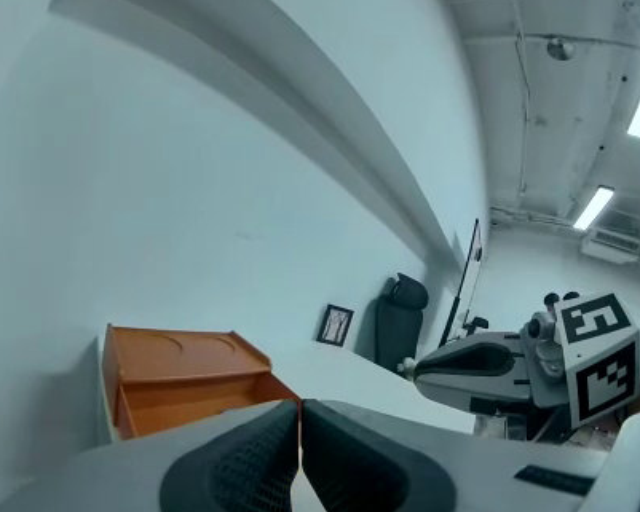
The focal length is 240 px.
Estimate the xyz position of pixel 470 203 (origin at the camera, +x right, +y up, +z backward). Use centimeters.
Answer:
(176.5, 64.9, -263.3)

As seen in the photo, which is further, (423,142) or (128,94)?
(423,142)

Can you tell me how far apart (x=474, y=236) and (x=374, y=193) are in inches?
53.31

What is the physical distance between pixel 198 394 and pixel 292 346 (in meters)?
0.617

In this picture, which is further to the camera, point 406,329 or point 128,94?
point 406,329

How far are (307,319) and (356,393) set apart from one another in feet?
1.524

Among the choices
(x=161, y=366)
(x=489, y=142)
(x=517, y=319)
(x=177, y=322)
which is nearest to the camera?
(x=161, y=366)

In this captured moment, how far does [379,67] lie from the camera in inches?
35.57

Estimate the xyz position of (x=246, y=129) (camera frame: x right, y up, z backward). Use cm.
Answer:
(-23.6, 42.4, -74.3)

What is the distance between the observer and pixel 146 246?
56.8 cm

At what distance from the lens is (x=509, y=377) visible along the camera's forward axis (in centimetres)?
15.9

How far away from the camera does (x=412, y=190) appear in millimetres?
1417

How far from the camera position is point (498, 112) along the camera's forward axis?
8.953 ft

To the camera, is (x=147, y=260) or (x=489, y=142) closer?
(x=147, y=260)

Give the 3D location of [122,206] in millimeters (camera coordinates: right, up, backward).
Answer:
(-504, 142, -507)

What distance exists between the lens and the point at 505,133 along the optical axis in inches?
118.41

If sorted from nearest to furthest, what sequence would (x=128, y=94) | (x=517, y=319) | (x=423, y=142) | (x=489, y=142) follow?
(x=128, y=94), (x=423, y=142), (x=489, y=142), (x=517, y=319)

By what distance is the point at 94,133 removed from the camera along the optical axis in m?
0.424

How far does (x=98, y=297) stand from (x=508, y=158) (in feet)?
16.725

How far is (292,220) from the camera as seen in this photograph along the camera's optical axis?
95.2 centimetres

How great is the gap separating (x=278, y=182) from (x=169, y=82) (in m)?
0.480

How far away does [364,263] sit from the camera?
140.2 centimetres

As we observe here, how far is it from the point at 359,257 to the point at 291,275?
50.6 centimetres
